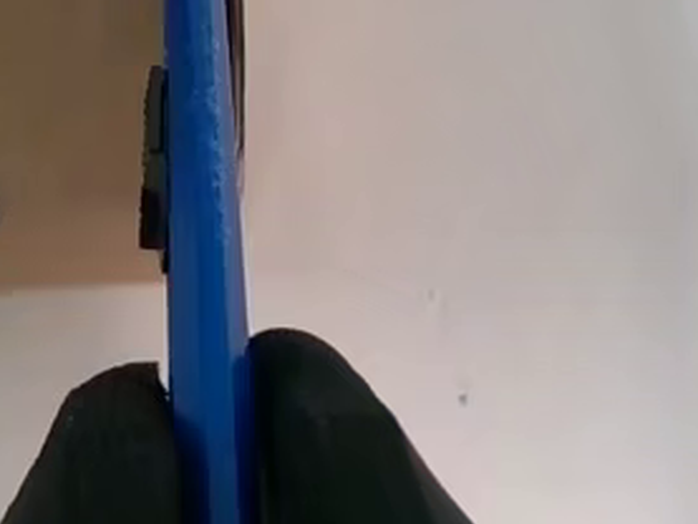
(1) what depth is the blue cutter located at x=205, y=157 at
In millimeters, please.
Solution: 89
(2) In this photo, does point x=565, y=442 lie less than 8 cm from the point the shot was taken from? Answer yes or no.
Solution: No.
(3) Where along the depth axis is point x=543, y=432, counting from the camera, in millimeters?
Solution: 186
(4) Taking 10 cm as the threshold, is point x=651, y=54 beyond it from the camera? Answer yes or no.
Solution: Yes.
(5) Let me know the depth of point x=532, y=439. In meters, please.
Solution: 0.186
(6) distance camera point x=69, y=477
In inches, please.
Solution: 2.7
